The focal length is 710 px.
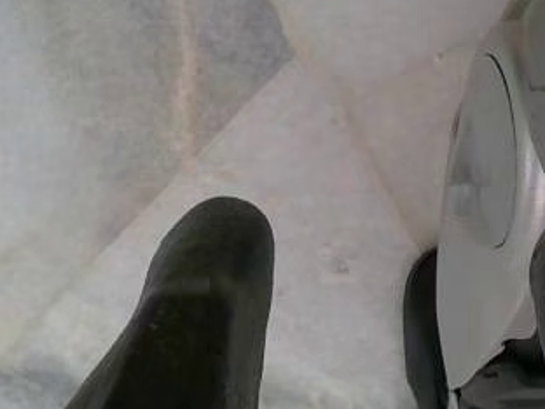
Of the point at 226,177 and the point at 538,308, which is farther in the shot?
the point at 226,177

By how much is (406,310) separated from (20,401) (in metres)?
0.306

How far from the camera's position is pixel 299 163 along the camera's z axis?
0.537 metres

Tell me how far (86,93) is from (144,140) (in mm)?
58

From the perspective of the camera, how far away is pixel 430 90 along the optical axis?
523 millimetres

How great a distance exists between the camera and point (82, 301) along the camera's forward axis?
56.3cm

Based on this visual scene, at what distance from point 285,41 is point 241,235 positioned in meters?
0.461

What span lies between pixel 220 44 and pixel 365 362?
0.870 feet

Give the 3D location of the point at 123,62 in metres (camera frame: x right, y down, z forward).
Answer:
(-0.112, -0.108, 0.558)

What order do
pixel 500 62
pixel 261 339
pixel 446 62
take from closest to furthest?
pixel 261 339, pixel 500 62, pixel 446 62

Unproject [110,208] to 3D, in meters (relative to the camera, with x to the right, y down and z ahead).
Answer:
(-0.122, 0.004, 0.560)

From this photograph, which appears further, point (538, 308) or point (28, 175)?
point (28, 175)

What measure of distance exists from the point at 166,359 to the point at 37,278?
533mm

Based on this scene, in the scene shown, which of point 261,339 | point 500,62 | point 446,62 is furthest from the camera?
point 446,62

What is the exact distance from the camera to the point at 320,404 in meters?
0.538

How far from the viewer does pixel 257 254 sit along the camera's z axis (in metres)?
0.097

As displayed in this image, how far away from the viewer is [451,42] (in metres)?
0.520

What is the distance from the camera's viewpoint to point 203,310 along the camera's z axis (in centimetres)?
7.2

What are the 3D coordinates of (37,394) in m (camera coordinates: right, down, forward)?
(-0.180, 0.147, 0.568)

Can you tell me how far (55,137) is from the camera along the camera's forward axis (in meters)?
0.566

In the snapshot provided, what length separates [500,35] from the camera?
207 millimetres

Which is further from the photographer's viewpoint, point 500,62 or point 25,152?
point 25,152

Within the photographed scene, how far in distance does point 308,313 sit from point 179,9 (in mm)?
251
